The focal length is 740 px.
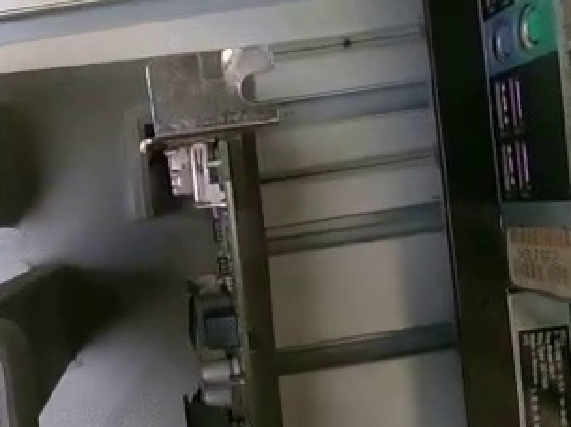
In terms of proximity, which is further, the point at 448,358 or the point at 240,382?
the point at 448,358

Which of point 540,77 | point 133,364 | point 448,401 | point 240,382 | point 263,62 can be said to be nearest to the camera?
point 263,62

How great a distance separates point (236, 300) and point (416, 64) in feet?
0.408

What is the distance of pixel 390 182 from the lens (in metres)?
0.248

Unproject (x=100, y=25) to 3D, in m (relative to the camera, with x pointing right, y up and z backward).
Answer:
(-0.059, 0.060, -0.233)

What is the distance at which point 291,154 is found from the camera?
243mm

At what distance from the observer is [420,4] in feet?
0.771

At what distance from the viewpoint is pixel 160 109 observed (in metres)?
0.111

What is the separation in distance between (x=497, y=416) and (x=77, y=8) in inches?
7.20

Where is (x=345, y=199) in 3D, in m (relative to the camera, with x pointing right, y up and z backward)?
(0.018, 0.004, -0.245)

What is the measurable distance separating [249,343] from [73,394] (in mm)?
95

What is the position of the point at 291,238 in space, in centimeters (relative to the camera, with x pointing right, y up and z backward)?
(0.1, -0.8, -24.3)

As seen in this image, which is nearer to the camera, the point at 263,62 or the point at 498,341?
the point at 263,62

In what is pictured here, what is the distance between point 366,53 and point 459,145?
1.66 inches

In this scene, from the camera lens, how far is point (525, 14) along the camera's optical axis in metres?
0.211

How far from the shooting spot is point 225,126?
0.371ft

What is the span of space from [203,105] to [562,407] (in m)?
0.176

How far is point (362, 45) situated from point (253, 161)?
2.03 inches

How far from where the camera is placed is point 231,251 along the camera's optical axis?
0.156 metres

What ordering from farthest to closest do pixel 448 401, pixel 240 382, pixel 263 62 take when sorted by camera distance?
pixel 448 401
pixel 240 382
pixel 263 62

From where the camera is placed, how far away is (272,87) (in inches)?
9.50

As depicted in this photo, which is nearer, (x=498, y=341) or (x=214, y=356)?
(x=214, y=356)

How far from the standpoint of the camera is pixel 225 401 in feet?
0.534
